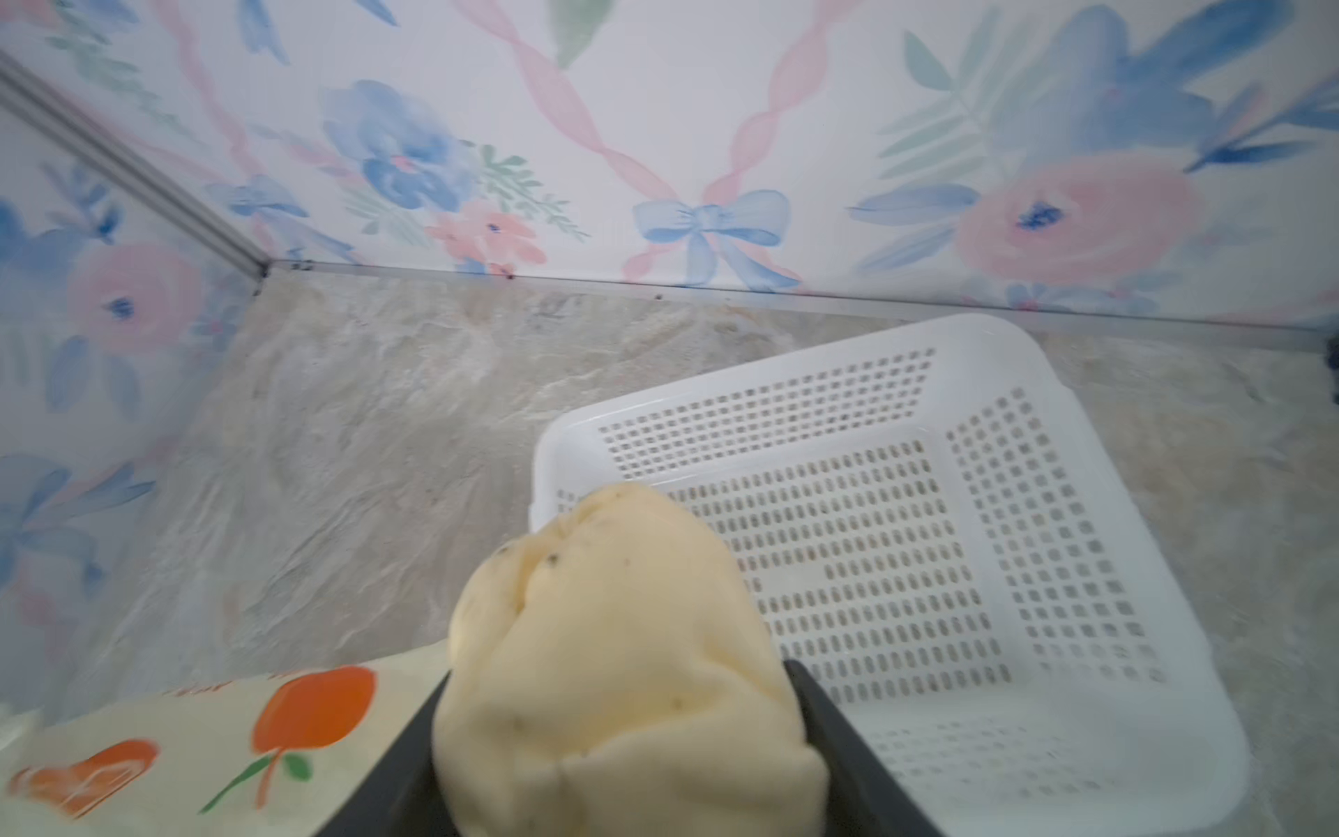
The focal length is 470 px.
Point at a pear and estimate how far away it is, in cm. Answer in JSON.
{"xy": [616, 653], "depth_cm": 6.9}
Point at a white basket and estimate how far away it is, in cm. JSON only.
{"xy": [761, 388], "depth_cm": 35.7}
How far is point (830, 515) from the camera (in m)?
0.392
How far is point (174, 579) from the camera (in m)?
0.522
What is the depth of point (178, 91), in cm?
44.9
